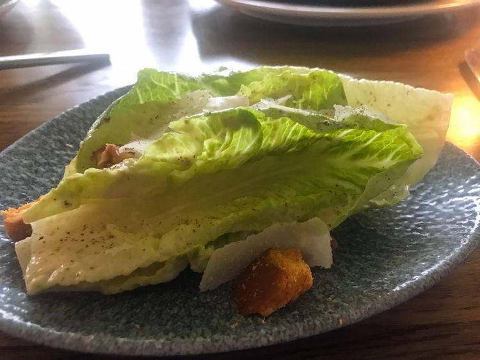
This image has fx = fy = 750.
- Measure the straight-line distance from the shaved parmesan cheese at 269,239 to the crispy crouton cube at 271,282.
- The vector from the shaved parmesan cheese at 269,239 to the crispy crouton cube at 271,282 has a length of 1.9 cm.
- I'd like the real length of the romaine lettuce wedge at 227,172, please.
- The overall length of the romaine lettuce wedge at 227,172 works out to 14.9 cm.
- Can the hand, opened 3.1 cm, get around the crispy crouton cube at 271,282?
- Yes
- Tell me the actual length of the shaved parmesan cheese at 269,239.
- The true length of the shaved parmesan cheese at 269,239, not its pixel size, is 4.1 cm.
